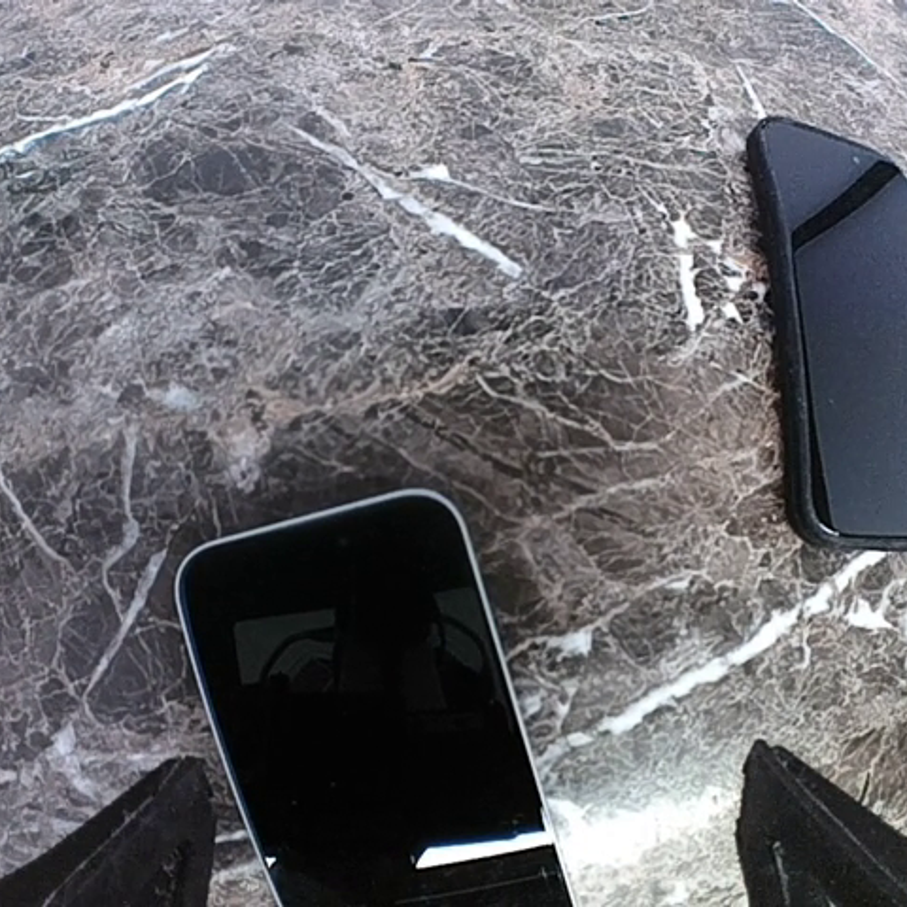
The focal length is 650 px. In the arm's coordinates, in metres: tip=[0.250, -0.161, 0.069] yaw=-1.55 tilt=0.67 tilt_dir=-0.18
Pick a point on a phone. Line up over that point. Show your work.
Phone: pixel (341, 633)
Where the gripper would land: (441, 735)
Gap right in the image ≈ -0.023 m
Gap up in the image ≈ 0.025 m
Image right, in the arm's axes = (cos(yaw), sin(yaw)) = (cos(-1.55), sin(-1.55)) = (0.021, -1.000)
Image up, in the arm's axes = (-sin(yaw), cos(yaw)) = (1.000, 0.021)
Move = gap right × image right + gap up × image up = -0.023 × (0.021, -1.000) + 0.025 × (1.000, 0.021) = (0.025, 0.024) m
Target = tip + move = (0.250, -0.161) + (0.025, 0.024) = (0.275, -0.137) m
Length of the move = √(0.025² + 0.024²) = 0.035 m
Already lined up (within 0.02 m)? 0.035 ≥ 0.02, so no
